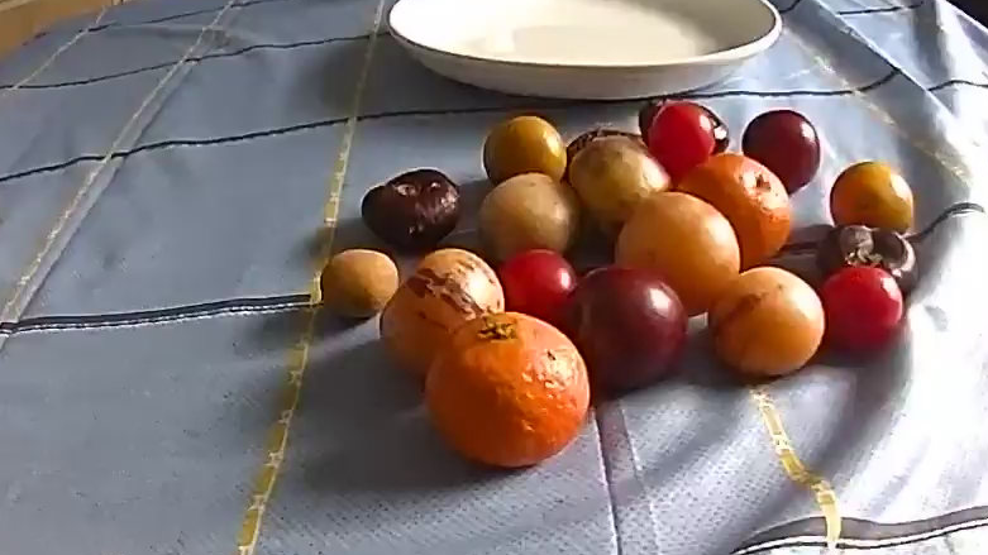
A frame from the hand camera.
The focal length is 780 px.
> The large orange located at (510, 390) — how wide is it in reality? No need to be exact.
4 centimetres
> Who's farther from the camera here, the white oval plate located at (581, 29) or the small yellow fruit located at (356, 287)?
the white oval plate
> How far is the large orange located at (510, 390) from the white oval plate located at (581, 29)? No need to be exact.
40 centimetres
